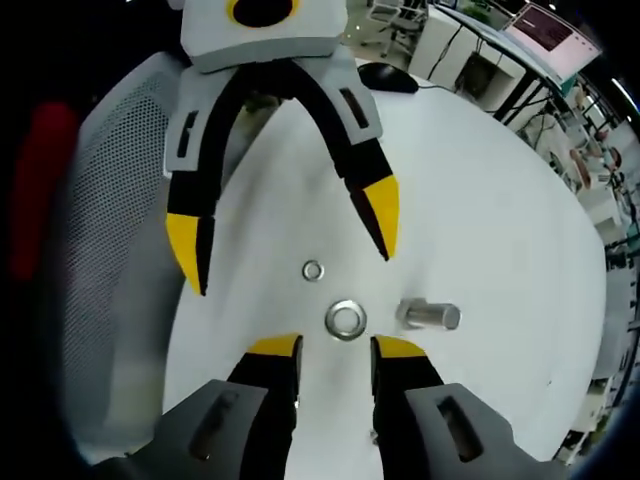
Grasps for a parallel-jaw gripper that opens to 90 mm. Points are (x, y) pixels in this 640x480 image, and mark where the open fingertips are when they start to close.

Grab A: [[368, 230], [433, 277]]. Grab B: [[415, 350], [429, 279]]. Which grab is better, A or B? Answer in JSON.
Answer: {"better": "B", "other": "misses"}

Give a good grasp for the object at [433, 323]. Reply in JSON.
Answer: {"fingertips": [[399, 293], [455, 332]]}

